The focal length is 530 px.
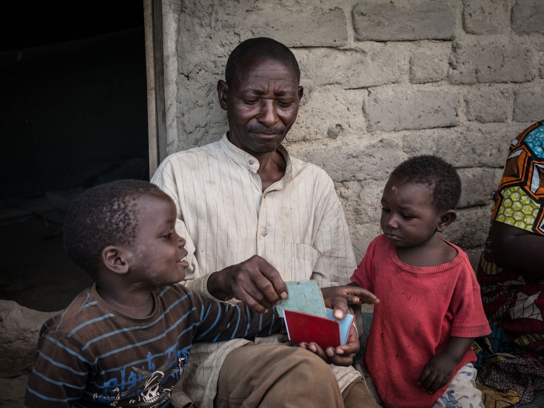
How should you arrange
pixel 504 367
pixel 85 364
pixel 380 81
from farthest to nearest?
pixel 380 81, pixel 504 367, pixel 85 364

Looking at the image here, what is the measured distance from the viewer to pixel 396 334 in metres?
2.17

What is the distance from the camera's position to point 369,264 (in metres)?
2.31

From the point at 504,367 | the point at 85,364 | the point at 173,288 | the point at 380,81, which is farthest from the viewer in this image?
the point at 380,81

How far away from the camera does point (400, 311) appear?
2.15 metres

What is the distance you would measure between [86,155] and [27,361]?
5.27m

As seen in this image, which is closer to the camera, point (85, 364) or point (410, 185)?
point (85, 364)

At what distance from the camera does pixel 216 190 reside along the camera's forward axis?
233 cm

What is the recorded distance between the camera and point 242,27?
2.69 metres

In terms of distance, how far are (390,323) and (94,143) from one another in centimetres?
647

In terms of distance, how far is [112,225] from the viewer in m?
1.66

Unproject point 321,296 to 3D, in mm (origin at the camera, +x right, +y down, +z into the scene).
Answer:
(157, 293, 1690)

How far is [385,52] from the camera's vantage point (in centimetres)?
291

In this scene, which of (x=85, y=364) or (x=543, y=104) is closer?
(x=85, y=364)

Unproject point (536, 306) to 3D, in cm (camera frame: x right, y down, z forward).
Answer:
(117, 45, 237)

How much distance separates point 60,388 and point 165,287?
499 mm

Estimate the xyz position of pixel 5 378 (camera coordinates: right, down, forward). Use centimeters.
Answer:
(-141, 92, 277)

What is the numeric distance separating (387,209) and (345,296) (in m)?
0.45

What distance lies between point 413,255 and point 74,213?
4.35 ft

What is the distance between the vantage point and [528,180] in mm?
2414

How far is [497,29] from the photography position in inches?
121

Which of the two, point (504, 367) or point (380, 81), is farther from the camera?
point (380, 81)

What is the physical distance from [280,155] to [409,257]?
0.78 meters
